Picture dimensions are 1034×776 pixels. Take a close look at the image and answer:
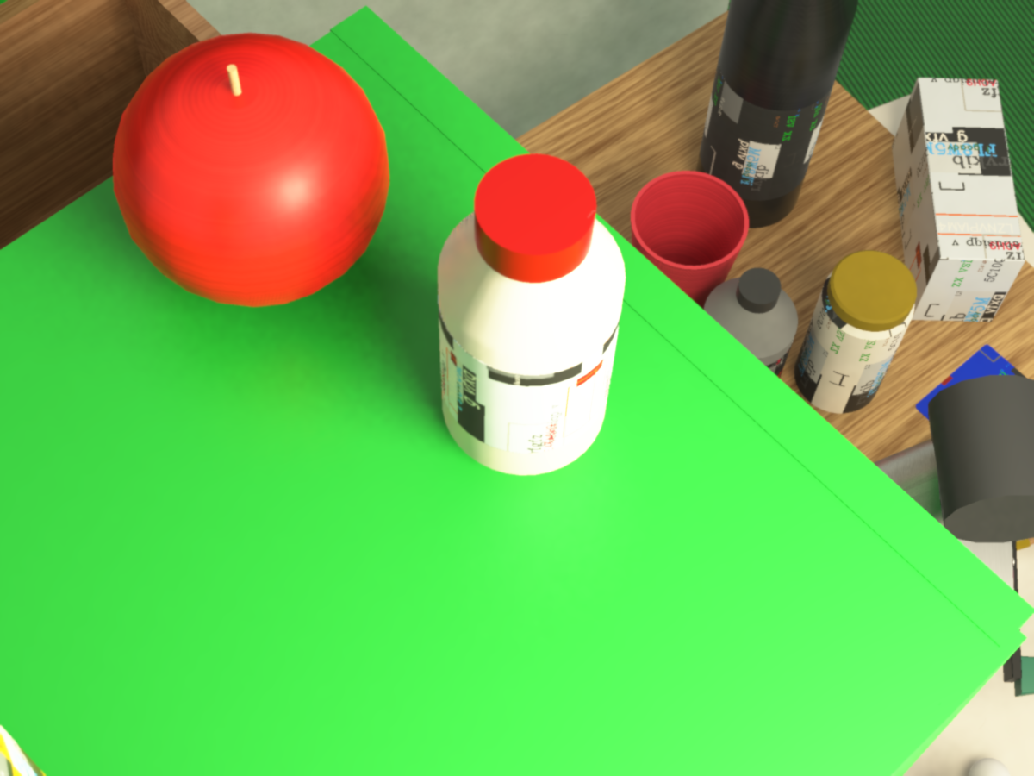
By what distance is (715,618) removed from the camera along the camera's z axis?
1.499 feet

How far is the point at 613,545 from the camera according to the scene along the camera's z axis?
467mm

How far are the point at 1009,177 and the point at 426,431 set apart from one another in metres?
0.879

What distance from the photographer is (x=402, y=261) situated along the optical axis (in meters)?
0.510

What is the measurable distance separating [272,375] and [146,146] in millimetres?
81

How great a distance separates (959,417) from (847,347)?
360 mm

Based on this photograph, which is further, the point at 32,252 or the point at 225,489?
the point at 32,252

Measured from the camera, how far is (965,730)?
113.1cm

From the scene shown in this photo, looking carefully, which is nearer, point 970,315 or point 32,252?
point 32,252

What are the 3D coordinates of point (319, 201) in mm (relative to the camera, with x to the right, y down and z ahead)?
(-55, -52, 450)

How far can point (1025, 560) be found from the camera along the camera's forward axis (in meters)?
1.193

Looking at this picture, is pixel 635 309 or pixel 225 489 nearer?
pixel 225 489

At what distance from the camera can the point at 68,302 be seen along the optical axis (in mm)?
501

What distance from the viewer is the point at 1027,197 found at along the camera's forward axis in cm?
231.5

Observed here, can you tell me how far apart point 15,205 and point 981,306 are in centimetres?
81.7

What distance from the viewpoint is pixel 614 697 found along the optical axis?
0.446 meters

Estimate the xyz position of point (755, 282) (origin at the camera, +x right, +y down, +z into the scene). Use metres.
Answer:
(0.167, -0.074, 1.134)
